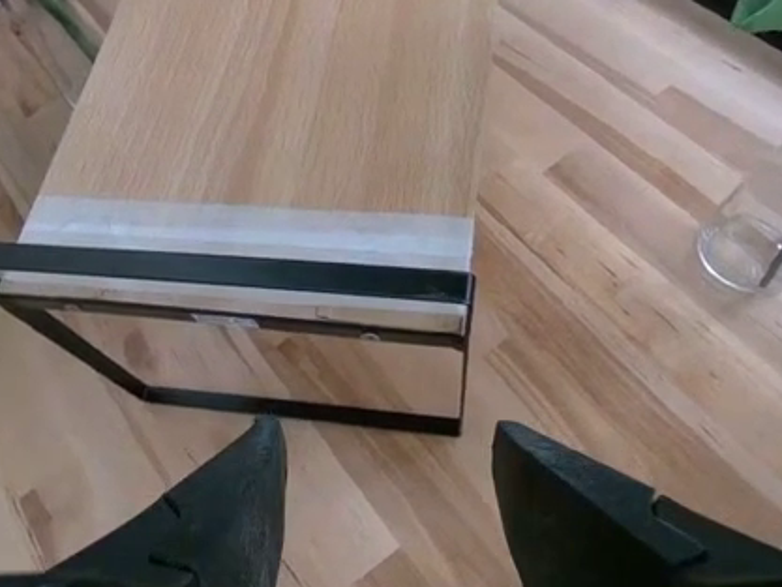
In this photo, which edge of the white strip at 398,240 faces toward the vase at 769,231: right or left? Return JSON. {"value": "right"}
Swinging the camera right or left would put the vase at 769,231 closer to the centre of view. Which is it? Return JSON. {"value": "right"}
